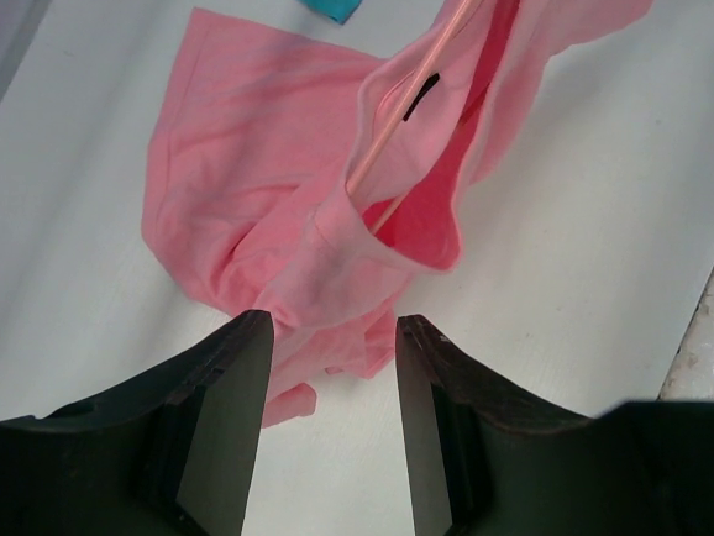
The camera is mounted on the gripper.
which is deeper the spot at (332, 57) or the spot at (431, 82)
[A] the spot at (332, 57) [B] the spot at (431, 82)

[A] the spot at (332, 57)

Estimate the distance from the camera to the spot at (304, 468).
[A] 17.9 cm [B] 11.4 cm [C] 44.0 cm [D] 28.1 cm

[C] 44.0 cm

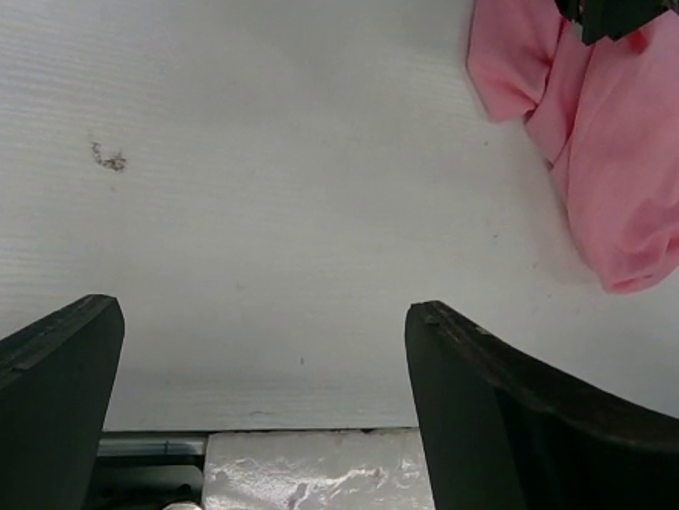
which is deeper the spot at (337, 134) or the spot at (425, 475)
[A] the spot at (337, 134) [B] the spot at (425, 475)

[B] the spot at (425, 475)

Estimate the distance from the camera to the spot at (668, 456).
[A] 5.1 cm [B] 11.0 cm [C] 2.4 cm

[A] 5.1 cm

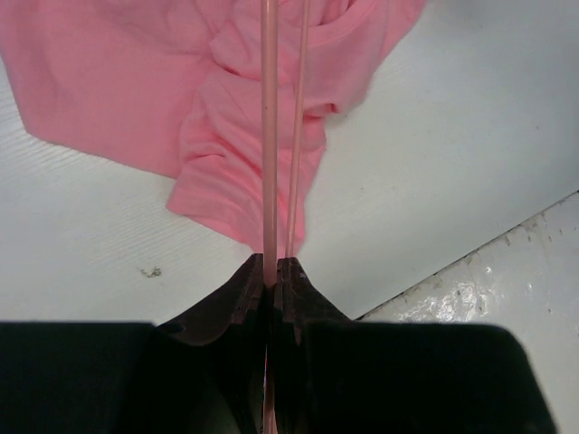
which is deeper the spot at (101, 42) or the spot at (483, 264)
[A] the spot at (101, 42) [B] the spot at (483, 264)

[B] the spot at (483, 264)

Estimate the distance from the camera to the spot at (184, 163).
[A] 54.9 cm [B] 30.8 cm [C] 174.4 cm [D] 97.9 cm

[B] 30.8 cm

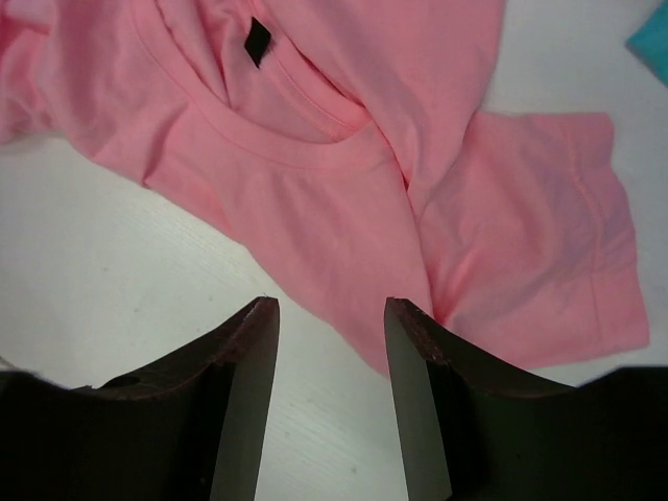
which is deeper the spot at (305, 444) or the spot at (60, 76)
[A] the spot at (305, 444) [B] the spot at (60, 76)

[A] the spot at (305, 444)

Estimate the distance from the camera to the spot at (474, 388).
[A] 3.5 cm [B] 6.3 cm [C] 2.0 cm [D] 1.1 cm

[B] 6.3 cm

